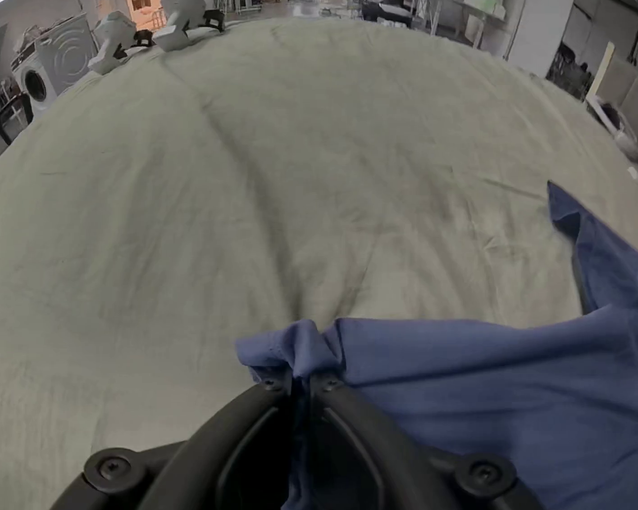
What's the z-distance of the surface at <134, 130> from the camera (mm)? 192 millimeters
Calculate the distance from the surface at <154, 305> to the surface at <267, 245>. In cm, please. 6.5 centimeters
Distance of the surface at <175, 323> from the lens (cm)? 10.2 centimeters
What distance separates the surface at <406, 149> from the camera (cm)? 17.6 centimeters
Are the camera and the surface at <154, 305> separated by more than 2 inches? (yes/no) Yes
